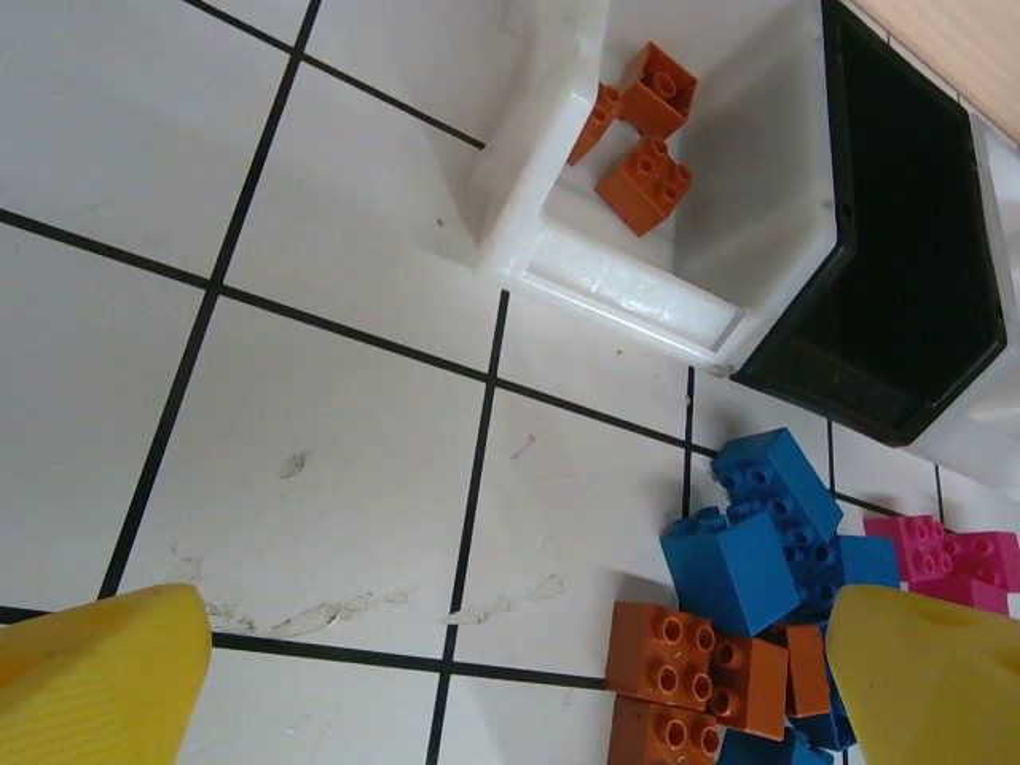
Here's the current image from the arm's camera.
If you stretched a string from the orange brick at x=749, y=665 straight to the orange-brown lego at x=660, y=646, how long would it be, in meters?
0.034m
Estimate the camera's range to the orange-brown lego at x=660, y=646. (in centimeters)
22.1cm
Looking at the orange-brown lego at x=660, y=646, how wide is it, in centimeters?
3.6cm
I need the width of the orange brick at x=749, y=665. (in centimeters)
2.5cm
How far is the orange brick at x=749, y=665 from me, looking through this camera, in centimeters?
22.3cm
